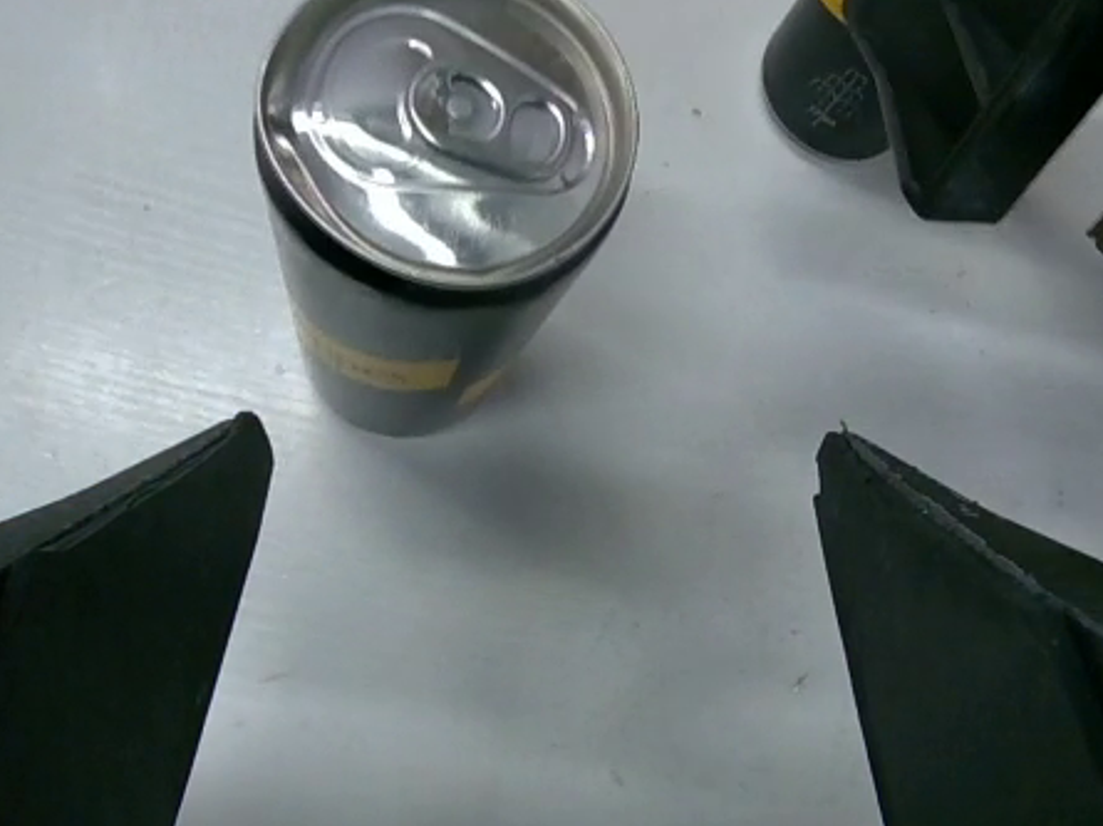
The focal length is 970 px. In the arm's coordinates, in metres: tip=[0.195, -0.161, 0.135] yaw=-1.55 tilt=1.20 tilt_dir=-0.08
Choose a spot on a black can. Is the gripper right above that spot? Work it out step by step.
Black can: at (444, 209)
Spot straight below the gripper: (439, 533)
Gap right in the picture: about -0.018 m
Gap up in the picture: about 0.029 m
Picture right, in the arm's axes = (cos(yaw), sin(yaw)) = (cos(-1.55), sin(-1.55)) = (0.021, -1.000)
Picture up, in the arm's axes = (-sin(yaw), cos(yaw)) = (1.000, 0.021)
Move = gap right * picture right + gap up * picture up = -0.018 * (0.021, -1.000) + 0.029 * (1.000, 0.021) = (0.029, 0.019) m
Target = tip + move = (0.195, -0.161) + (0.029, 0.019) = (0.224, -0.142) m
Distance to move = sqrt(0.029^2 + 0.019^2) = 0.035 m
Lined up (within 0.02 m)? 0.035 >= 0.02, so no
